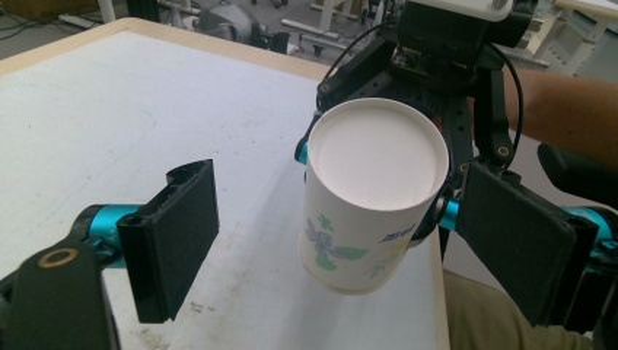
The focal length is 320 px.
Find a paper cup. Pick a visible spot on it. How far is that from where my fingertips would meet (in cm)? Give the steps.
Where the fingertips would meet: at (336, 195), depth: about 11.4 cm
Paper cup: at (378, 152), depth: about 12.2 cm
Ahead = object depth - fingertip depth = 12.2 - 11.4 = 0.8 cm
Right of the fingertips: about 1.7 cm
Down from the fingertips: about -1.6 cm
Total distance = sqrt(ahead^2 + right^2 + down^2) = sqrt(0.8^2 + 1.7^2 + (-1.6)^2) = 2.5 cm
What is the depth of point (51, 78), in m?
0.384
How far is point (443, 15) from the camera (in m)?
0.149
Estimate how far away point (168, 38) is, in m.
0.549
